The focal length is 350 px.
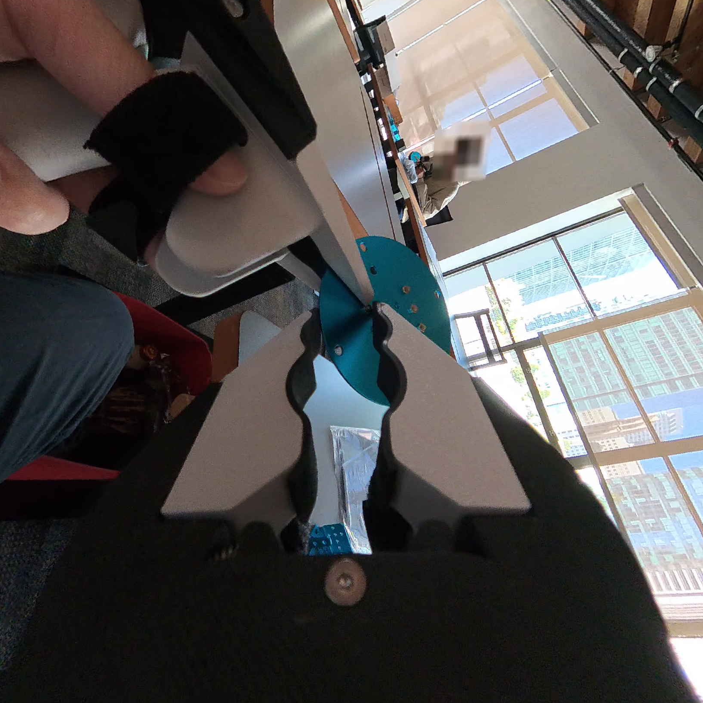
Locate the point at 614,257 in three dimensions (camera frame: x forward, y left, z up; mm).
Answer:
(3609, -2767, 1007)

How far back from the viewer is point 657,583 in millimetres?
2756

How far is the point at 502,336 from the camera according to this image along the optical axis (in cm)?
388.9

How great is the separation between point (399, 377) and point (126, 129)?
0.300 feet

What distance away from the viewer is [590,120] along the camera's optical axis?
12.816 feet

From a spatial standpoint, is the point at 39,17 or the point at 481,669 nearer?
the point at 481,669

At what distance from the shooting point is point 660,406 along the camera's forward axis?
3070 mm

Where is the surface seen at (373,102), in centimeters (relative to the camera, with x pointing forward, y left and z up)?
(282.3, -19.2, 209.3)

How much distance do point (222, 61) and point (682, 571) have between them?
406.6 cm

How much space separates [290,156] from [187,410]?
0.264ft

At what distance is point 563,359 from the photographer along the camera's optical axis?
352.0 cm

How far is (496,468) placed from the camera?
2.81 inches

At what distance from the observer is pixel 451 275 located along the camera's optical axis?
4422 millimetres

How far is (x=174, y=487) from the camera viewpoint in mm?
69

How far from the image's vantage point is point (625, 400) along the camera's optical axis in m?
3.199

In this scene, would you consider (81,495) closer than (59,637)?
No

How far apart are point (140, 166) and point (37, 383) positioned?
0.323 m

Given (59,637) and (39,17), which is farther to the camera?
(39,17)

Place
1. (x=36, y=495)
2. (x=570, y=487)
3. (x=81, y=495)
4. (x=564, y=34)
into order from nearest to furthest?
(x=570, y=487)
(x=36, y=495)
(x=81, y=495)
(x=564, y=34)

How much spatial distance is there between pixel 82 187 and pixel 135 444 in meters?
0.880

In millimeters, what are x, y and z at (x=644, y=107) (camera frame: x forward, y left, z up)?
(3271, -2844, 2378)

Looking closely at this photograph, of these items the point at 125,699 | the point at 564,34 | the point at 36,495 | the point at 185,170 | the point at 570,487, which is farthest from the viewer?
the point at 564,34

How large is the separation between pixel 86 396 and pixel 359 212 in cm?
55.4
